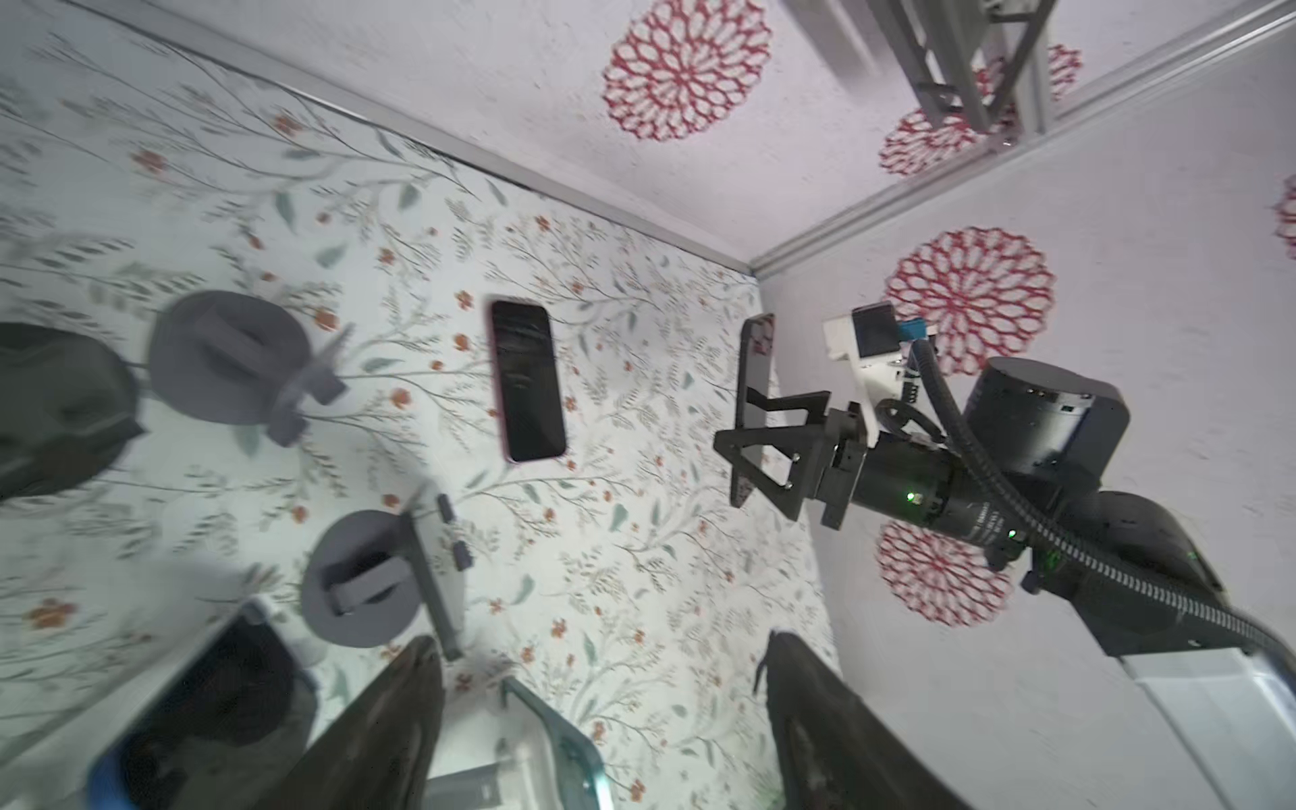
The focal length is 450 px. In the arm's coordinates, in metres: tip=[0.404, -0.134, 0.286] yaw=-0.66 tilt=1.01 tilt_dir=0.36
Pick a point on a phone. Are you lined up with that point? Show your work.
Phone: at (520, 322)
Going straight down, the gripper lands at: (327, 605)
Offset right in the image ~ 0.121 m
Offset up in the image ~ 0.233 m
Image right, in the arm's axes = (cos(yaw), sin(yaw)) = (cos(-0.66), sin(-0.66)) = (0.790, -0.613)
Image up, in the arm's axes = (-sin(yaw), cos(yaw)) = (0.613, 0.790)
Move = offset right * image right + offset up * image up = 0.121 * (0.790, -0.613) + 0.233 * (0.613, 0.790) = (0.238, 0.110) m
Goal = tip + move = (0.404, -0.134) + (0.238, 0.110) = (0.642, -0.024) m
Distance to move = sqrt(0.238**2 + 0.110**2) = 0.262 m
Lined up (within 0.02 m)? 0.262 >= 0.02, so no
